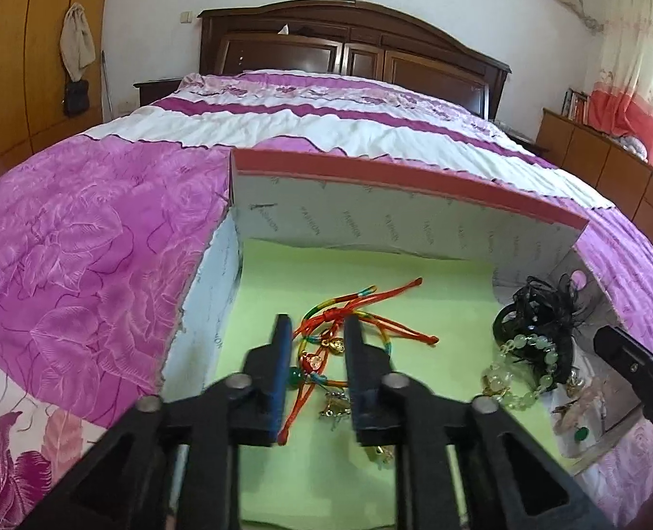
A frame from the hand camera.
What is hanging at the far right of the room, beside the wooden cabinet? A curtain
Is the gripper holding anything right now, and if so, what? Nothing, the jaws are open
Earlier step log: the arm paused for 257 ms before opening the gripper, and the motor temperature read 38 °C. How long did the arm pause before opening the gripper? The arm paused for 257 ms before opening the gripper.
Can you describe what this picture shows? An open gripper reaches toward an open box of bracelets and other small accessories that sits on a bed with a purple and white floral bedspread.
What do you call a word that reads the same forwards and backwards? A palindrome
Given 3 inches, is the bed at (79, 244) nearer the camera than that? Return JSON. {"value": false}
